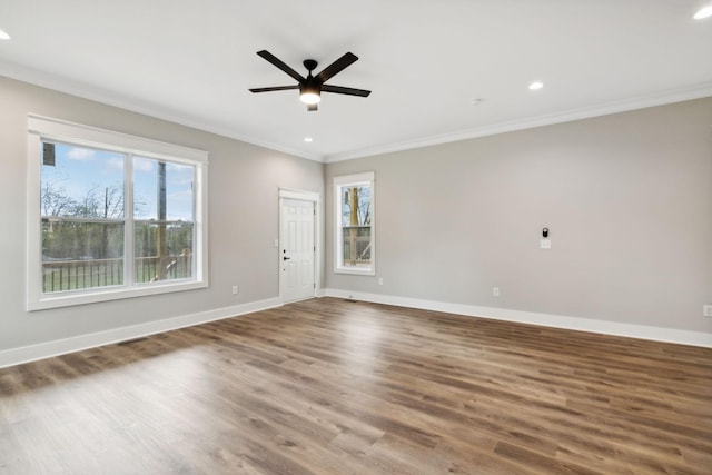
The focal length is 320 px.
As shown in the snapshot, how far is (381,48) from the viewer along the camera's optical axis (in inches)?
111

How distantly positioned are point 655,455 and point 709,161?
358 centimetres

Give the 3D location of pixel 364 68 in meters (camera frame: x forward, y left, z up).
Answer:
(3.17, -0.08, 1.69)

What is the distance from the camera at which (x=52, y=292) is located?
346 cm

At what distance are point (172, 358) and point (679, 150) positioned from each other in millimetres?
6170

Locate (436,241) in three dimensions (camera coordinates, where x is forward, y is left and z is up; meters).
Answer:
(5.44, -1.39, -0.08)

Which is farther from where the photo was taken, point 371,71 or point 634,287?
point 634,287

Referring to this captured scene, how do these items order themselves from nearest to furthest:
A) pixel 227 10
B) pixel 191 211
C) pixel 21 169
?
pixel 227 10, pixel 21 169, pixel 191 211

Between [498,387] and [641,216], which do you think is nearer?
[498,387]

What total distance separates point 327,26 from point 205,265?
3.65m

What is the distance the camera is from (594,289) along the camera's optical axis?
165 inches

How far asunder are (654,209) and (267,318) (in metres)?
5.37

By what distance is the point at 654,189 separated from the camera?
12.6 feet

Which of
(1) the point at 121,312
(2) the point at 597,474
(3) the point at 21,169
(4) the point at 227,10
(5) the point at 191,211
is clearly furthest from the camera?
(5) the point at 191,211

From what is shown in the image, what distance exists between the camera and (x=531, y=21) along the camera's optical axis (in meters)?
2.48

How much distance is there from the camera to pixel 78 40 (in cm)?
272

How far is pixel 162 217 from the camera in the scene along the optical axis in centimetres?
438

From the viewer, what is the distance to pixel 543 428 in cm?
207

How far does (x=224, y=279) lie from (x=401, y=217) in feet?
10.5

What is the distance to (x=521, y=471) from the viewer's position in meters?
1.70

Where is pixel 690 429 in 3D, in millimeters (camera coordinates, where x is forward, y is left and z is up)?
(2051, -2166, -1247)

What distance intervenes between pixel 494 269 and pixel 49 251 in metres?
5.68
